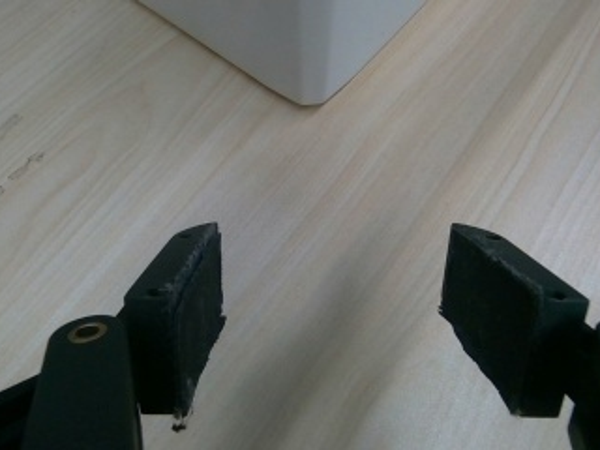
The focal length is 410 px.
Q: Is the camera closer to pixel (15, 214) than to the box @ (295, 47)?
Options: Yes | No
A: No
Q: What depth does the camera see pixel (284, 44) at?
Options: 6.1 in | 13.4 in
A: 6.1 in
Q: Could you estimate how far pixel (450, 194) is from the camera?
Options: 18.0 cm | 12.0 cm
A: 18.0 cm
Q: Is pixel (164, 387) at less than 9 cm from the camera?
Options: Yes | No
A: Yes
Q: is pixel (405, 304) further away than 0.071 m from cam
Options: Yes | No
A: Yes
